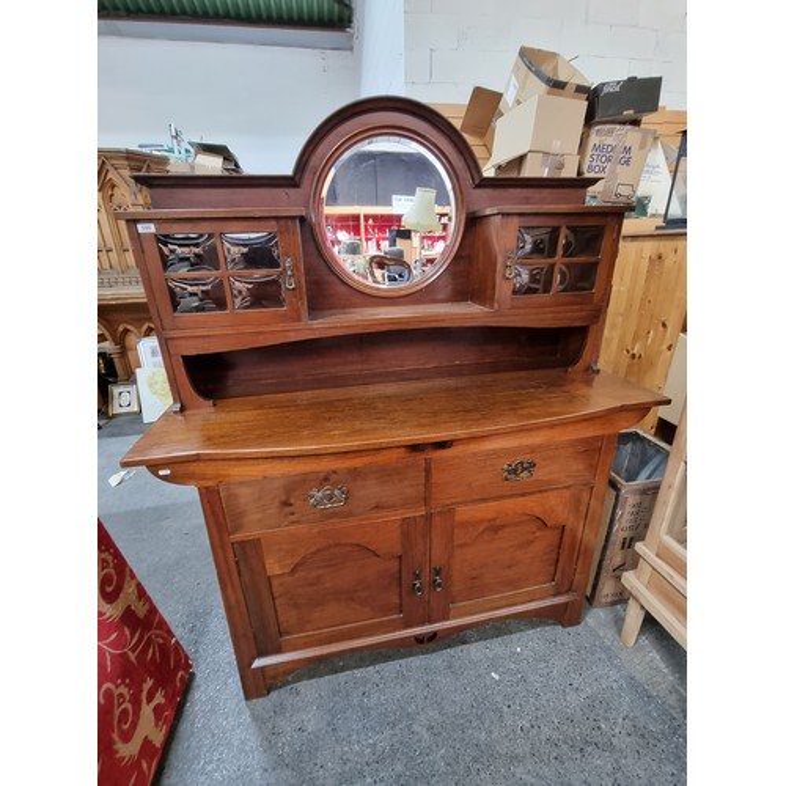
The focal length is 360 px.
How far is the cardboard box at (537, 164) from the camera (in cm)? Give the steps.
Edge pixels: (484, 168), (578, 168)
True size ≈ 31.6 cm
Apparent size = 578 - 484 = 94 px
Distance from the camera = focal length * true size / apparent size = 360 * 31.6 / 94 = 121.0 cm
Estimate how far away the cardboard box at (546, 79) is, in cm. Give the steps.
Edge pixels: (502, 99), (592, 87)
True size ≈ 31.4 cm
Apparent size = sqrt((592 - 502)^2 + (99 - 87)^2) = 91 px
Distance from the camera = focal length * true size / apparent size = 360 * 31.4 / 91 = 124.2 cm
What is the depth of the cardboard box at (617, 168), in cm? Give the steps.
Edge pixels: (617, 124), (617, 202)
True size ≈ 29.0 cm
Apparent size = 202 - 124 = 78 px
Distance from the camera = focal length * true size / apparent size = 360 * 29.0 / 78 = 133.8 cm
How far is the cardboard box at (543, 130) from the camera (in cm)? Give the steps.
Edge pixels: (494, 133), (584, 121)
True size ≈ 30.0 cm
Apparent size = sqrt((584 - 494)^2 + (133 - 121)^2) = 91 px
Distance from the camera = focal length * true size / apparent size = 360 * 30.0 / 91 = 118.7 cm
